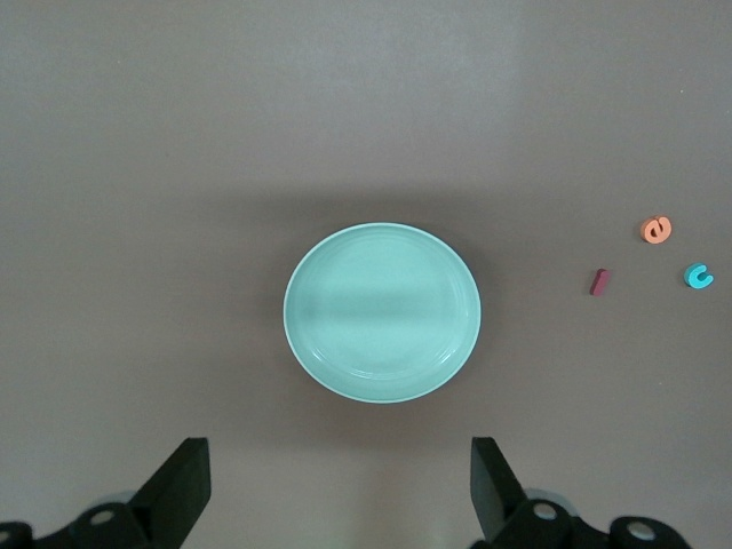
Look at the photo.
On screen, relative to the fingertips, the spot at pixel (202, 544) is lower.
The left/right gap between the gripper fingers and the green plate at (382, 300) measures 2 cm right.
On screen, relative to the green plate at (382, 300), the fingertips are lower.
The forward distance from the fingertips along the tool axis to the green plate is 30 cm.
